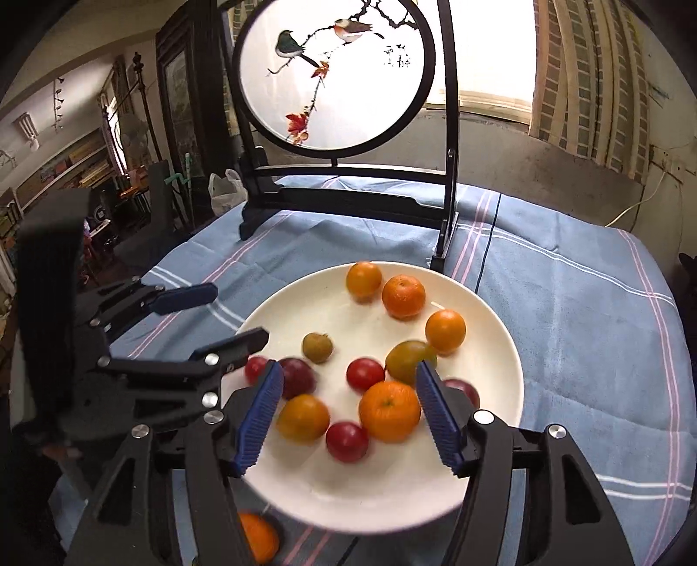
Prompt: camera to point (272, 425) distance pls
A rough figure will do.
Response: Around 20 centimeters

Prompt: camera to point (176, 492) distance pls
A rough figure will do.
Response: Around 15 centimeters

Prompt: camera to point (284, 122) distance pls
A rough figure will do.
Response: Around 33 centimeters

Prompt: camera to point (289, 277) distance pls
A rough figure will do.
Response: Around 35 centimeters

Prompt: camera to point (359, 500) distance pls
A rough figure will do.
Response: Around 15 centimeters

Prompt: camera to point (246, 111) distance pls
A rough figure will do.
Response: Around 32 centimeters

